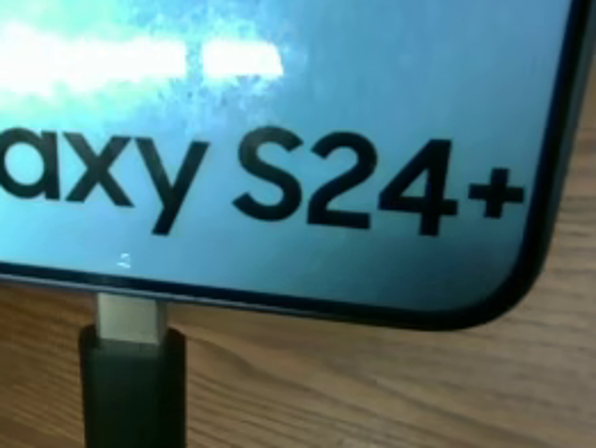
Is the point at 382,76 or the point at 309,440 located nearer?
the point at 382,76

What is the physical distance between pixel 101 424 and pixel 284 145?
0.123 ft

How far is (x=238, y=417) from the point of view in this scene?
13.62 inches

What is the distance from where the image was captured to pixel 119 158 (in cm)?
6.3

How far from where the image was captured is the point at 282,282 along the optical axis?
66mm

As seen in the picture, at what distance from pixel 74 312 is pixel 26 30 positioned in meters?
0.340

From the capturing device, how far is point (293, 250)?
0.065m

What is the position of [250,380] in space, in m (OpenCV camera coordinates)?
(-0.023, 0.074, 0.349)

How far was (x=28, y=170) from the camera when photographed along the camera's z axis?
0.210 feet

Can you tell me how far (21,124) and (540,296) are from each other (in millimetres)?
297

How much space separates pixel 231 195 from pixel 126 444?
0.032m

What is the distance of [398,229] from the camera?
6.4cm

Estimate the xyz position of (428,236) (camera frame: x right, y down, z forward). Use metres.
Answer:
(0.010, 0.001, 0.064)

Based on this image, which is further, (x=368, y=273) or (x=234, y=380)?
(x=234, y=380)

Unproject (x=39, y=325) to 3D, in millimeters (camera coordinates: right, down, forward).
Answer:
(-139, 55, 383)

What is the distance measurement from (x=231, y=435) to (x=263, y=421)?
0.055ft

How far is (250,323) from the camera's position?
1.169 feet

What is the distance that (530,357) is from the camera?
0.325 meters

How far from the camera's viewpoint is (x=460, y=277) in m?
0.065

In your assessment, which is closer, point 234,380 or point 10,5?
point 10,5
